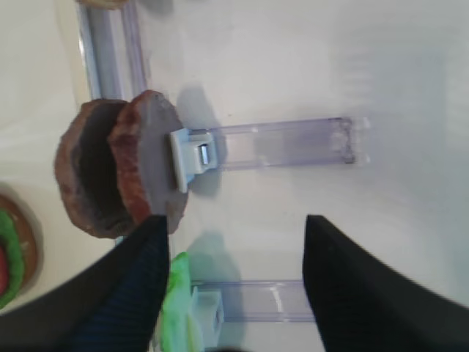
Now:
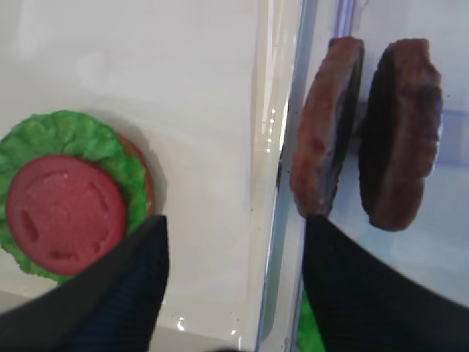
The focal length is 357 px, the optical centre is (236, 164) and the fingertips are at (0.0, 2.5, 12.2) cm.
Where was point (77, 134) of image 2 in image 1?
out of view
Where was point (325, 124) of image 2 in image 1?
[65, 173]
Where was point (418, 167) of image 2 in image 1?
[134, 192]
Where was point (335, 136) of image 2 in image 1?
[79, 179]
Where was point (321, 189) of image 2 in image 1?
[84, 218]
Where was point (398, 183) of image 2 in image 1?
[129, 204]
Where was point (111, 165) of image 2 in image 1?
out of view
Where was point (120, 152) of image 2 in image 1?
out of view
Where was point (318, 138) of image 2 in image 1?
[64, 183]
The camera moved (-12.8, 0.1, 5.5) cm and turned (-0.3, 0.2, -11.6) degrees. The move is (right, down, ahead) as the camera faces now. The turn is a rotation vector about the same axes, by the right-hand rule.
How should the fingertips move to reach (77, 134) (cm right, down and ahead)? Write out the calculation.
Same point in image 1: out of view, so can't triangulate
Depth ≈ 24.4 cm
Right of the camera = (x − centre x) × depth / focal length = (77 − 236) × 24.4 / 357 = -10.9 cm
Down from the camera = (y − centre y) × depth / focal length = (134 − 164) × 24.4 / 357 = -2.1 cm
Offset = (right, down, depth) − fingertips = (-10.9, -2.1, 24.4) − (0.0, 2.5, 12.2) = (-10.9, -4.6, 12.2) cm
Between the fingers? no
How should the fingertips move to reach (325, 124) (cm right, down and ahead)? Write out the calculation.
Same point in image 1: (65, 173)
Lens distortion: small
Without the rotation = (65, 173) rotated by (0.3, -0.2, 11.6) degrees = (65, 136)
Disparity in x = 65 − 325 = -260 px
Pixels from centre = 65 − 236 = -171 px
Depth = (focal length × move right − pixels from centre × move ahead) / disparity = (357 × (-12.8) − (-171) × 5.5) / (-260) = (-4569.6 − (-940.5)) / (-260) = -3629.1 / (-260) = 14.0 cm
Right of the camera = (x − centre x) × depth / focal length = (325 − 236) × 14.0 / 357 = 3.5 cm
Down from the camera = (y − centre y) × depth / focal length = (124 − 164) × 14.0 / 357 = -1.6 cm
Offset = (right, down, depth) − fingertips = (3.5, -1.6, 14.0) − (0.0, 2.5, 12.2) = (3.5, -4.1, 1.8) cm
Between the fingers? no
